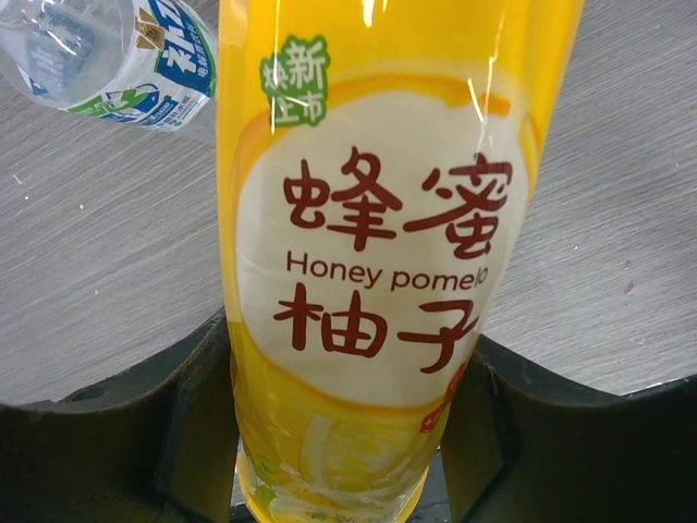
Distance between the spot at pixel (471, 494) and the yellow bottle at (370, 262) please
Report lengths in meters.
It's about 0.061 meters.
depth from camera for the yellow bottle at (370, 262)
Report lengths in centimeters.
The yellow bottle at (370, 262) sits about 7.4 centimeters away.
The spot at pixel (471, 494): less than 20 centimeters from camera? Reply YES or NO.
YES
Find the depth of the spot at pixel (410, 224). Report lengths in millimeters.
Close to 70 millimeters.
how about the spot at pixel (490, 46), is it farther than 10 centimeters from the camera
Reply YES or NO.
NO
